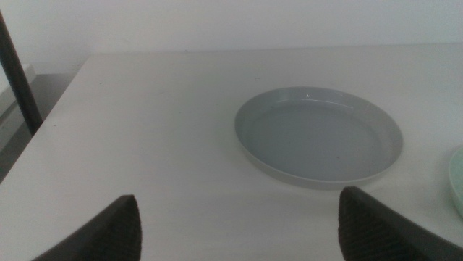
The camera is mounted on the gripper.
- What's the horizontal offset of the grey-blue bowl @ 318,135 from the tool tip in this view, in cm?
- right 9.8cm
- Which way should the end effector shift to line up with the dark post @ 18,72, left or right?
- left
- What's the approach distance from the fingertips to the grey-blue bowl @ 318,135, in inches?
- 9.9in
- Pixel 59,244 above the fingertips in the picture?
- no
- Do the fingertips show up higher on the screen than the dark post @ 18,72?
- no
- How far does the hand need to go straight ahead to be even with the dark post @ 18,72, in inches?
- 10.9in
